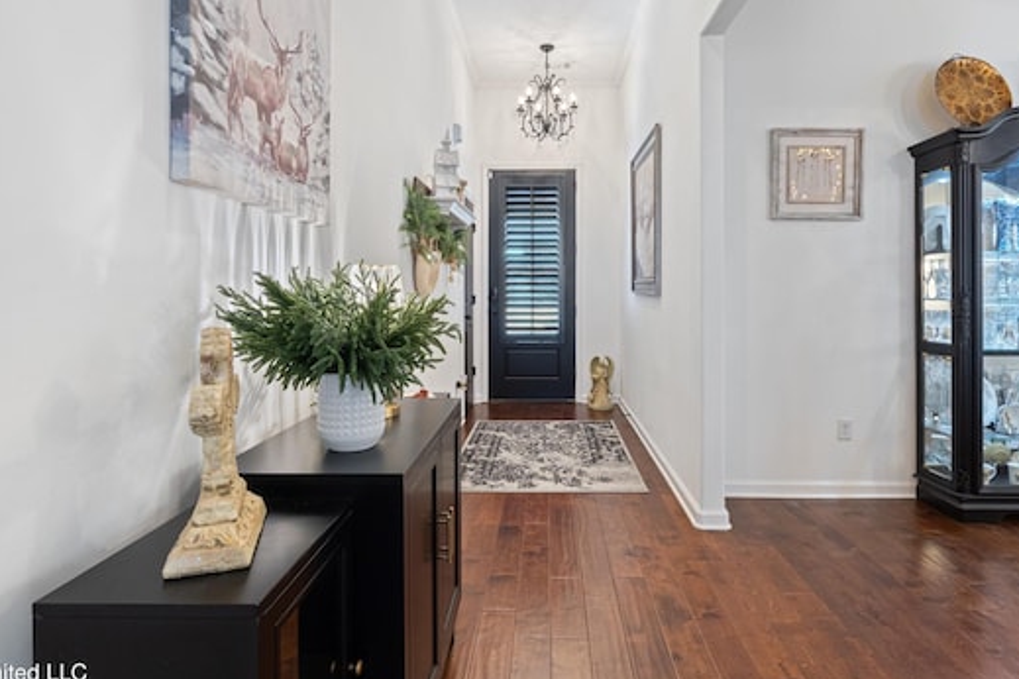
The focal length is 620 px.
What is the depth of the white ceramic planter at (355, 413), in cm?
144.4
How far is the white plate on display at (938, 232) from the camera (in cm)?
332.6
